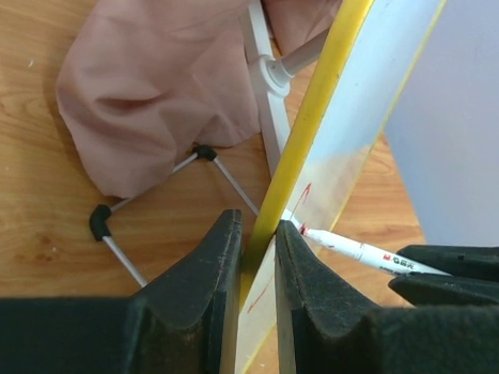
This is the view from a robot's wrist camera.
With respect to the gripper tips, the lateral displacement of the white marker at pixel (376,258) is 5.5 cm right.
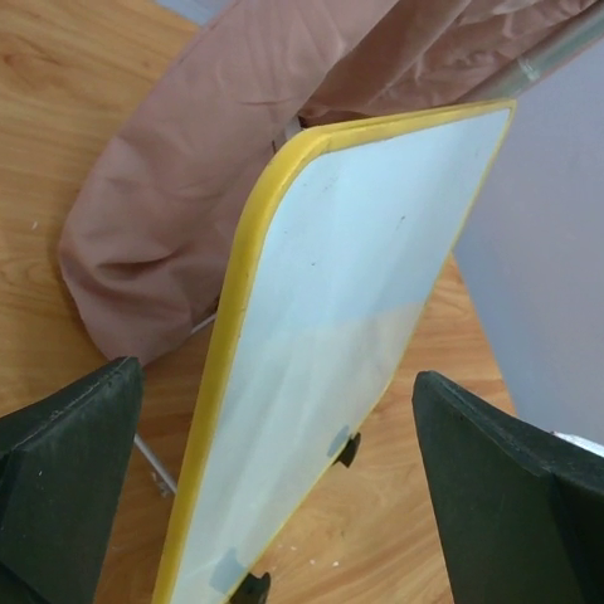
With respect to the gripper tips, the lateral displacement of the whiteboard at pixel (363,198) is 2.8 cm right.
